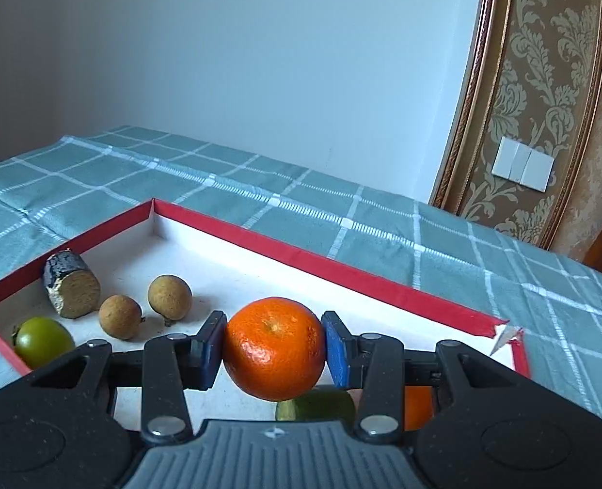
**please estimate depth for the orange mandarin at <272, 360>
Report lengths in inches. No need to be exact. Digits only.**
4

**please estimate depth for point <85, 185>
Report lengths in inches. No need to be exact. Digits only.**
14

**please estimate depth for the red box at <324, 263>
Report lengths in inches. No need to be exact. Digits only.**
11

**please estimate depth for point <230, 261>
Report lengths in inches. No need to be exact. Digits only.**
11

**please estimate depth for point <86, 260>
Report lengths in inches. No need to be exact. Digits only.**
9

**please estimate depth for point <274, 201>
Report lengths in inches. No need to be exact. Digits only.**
17

